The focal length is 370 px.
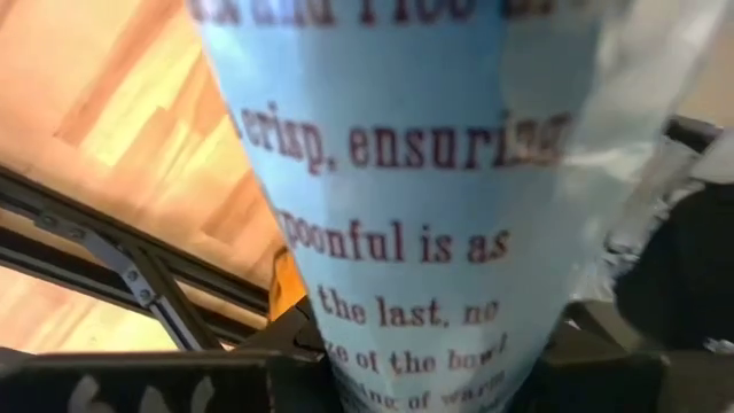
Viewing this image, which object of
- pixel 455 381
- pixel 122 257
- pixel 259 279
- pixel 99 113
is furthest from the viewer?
pixel 259 279

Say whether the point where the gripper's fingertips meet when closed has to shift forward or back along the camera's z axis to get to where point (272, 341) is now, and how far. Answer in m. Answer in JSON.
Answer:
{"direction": "back", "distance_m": 0.048}

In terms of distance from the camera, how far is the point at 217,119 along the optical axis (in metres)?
0.31

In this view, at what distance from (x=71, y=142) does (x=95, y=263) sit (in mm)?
121

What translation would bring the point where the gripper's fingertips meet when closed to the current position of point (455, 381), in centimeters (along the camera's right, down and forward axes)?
(0.3, 0.8, -5.1)

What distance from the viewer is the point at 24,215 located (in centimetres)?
29.3

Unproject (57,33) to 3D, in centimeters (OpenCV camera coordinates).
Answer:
(-21.7, -12.3, 25.6)

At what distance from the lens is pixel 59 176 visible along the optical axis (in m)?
0.30

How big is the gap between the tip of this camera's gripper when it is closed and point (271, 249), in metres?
0.31

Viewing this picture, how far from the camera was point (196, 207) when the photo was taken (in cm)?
34.9

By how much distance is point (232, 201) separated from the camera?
0.36 meters

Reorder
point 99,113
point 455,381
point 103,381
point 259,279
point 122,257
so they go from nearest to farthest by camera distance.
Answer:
point 103,381 → point 455,381 → point 99,113 → point 122,257 → point 259,279

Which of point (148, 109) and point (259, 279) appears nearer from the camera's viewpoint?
point (148, 109)

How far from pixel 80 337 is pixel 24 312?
2.23 inches

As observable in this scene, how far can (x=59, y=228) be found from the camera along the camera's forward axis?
0.992 ft

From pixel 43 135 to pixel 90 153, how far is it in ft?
0.10

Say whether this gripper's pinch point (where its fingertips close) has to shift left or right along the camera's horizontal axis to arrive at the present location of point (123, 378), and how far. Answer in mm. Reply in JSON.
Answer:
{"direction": "left", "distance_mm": 34}

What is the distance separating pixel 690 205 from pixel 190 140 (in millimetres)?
832

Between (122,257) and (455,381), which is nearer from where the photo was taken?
(455,381)

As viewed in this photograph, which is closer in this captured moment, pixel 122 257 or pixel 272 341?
pixel 272 341

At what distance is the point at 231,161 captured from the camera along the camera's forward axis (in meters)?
0.34

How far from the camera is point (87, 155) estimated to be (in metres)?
0.30

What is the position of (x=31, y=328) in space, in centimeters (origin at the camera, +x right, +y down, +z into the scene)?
(-34.0, 11.9, 37.0)

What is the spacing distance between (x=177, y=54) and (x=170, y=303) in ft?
0.66

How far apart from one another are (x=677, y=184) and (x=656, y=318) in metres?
0.26

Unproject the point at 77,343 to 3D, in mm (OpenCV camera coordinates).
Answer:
(-315, 143, 395)

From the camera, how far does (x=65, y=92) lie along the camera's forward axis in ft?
0.90
